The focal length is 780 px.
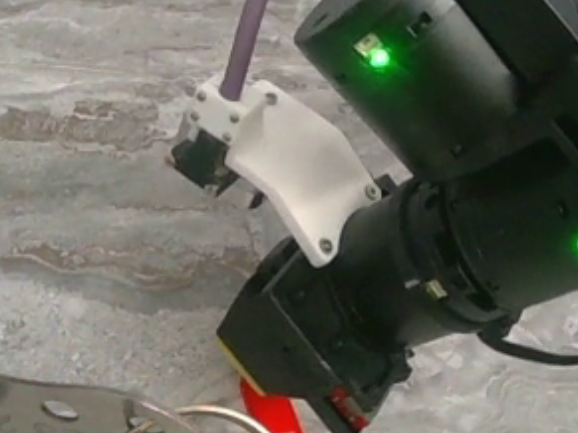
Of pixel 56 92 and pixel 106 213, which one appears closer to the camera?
pixel 106 213

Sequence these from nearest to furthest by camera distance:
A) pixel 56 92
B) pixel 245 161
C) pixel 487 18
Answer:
pixel 487 18 < pixel 245 161 < pixel 56 92

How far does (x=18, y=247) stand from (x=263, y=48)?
255 mm

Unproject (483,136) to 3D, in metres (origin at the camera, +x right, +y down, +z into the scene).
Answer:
(0.054, -0.022, 0.213)

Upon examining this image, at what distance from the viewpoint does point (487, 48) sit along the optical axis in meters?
0.206

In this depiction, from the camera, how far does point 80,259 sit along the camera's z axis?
39.3 cm

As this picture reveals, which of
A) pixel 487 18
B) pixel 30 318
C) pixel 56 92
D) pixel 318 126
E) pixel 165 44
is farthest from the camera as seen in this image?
pixel 165 44

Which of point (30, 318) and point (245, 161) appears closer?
point (245, 161)

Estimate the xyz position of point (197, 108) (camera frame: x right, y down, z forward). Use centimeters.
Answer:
(-3.1, -3.7, 26.9)

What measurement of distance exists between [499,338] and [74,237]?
221mm

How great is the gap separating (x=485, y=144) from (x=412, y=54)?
0.033m

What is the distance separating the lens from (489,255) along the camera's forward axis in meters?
0.241

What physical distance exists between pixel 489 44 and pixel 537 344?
0.945 feet

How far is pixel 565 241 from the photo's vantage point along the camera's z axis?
8.87 inches

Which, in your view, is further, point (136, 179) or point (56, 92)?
point (56, 92)

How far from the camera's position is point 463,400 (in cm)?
40.4

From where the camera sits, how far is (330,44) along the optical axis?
0.210m

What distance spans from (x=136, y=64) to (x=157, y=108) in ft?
0.141

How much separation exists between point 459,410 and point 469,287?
168mm

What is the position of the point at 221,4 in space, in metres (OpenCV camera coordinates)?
(-0.050, -0.159, 0.592)

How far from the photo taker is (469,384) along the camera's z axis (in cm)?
41.4

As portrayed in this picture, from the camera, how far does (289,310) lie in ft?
0.901

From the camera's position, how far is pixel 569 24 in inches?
7.81
